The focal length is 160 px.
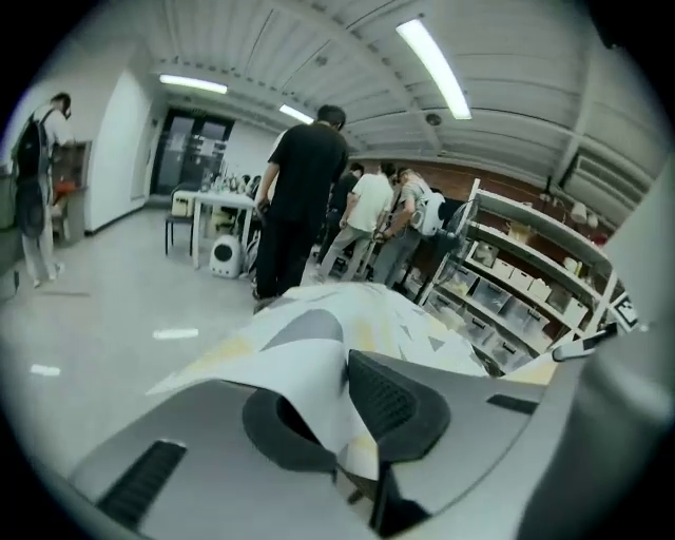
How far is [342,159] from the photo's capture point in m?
0.993

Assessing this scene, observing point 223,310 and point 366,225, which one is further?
point 366,225

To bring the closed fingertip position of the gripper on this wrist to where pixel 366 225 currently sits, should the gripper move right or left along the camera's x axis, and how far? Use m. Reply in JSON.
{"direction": "right", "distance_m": 0.267}

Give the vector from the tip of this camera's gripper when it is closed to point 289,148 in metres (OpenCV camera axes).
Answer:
(-0.329, -0.822, 0.709)

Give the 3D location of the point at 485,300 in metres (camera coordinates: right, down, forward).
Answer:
(1.642, 0.325, 1.433)

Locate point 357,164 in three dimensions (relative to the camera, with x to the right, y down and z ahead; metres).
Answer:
(0.228, -1.560, 2.044)

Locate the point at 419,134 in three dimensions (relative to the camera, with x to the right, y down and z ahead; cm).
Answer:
(139.7, -246.5, 216.0)

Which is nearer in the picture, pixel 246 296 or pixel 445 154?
pixel 246 296

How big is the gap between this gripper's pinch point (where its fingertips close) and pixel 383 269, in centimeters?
168.5

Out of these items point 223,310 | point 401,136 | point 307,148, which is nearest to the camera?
point 307,148

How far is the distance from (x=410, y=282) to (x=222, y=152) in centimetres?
530.5

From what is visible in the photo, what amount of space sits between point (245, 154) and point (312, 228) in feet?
13.834

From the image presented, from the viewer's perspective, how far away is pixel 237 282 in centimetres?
136.9

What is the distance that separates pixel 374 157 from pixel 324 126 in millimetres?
3075

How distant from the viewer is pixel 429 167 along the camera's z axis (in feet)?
7.881

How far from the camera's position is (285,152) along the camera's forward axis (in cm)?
83.1

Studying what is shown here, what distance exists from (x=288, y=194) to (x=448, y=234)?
48.96 inches

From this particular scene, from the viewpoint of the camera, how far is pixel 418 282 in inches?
87.04

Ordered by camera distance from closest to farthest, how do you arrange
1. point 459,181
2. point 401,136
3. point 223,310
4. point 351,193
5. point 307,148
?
point 307,148, point 223,310, point 351,193, point 459,181, point 401,136

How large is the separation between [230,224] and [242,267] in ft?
6.275

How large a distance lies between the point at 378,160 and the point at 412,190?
8.722ft

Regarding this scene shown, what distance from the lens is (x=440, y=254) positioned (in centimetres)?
122.1

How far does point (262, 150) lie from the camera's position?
3.361 m

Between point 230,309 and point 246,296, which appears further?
point 246,296

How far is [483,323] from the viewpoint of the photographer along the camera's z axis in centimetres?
137.3

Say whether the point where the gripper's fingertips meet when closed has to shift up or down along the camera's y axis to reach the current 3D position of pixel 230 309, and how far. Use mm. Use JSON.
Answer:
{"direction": "down", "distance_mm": 235}

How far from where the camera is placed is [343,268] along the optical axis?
100.39 inches
